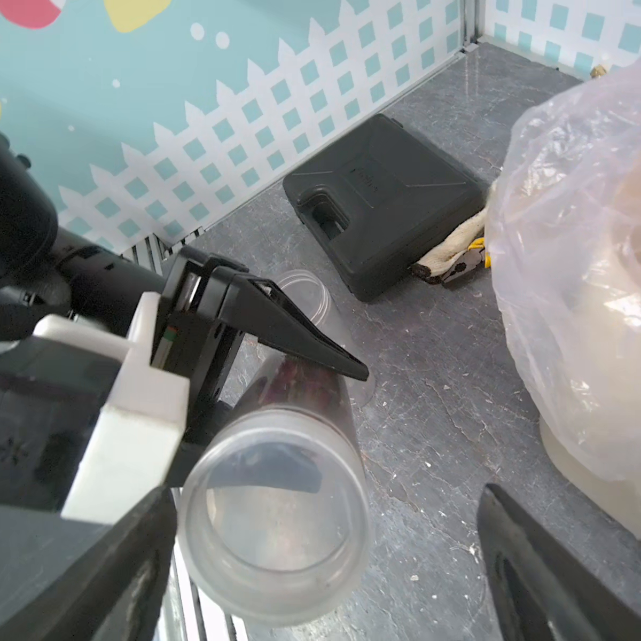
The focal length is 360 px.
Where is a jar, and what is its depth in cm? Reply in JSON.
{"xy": [294, 428], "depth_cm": 10.0}
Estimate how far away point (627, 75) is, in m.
0.150
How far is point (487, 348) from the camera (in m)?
0.391
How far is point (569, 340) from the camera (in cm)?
14.2
